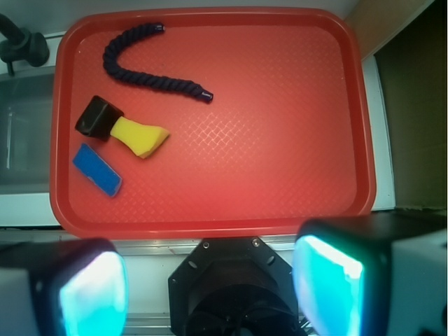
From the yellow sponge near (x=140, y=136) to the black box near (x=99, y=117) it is 2 in.
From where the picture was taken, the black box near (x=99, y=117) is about 10 in away.
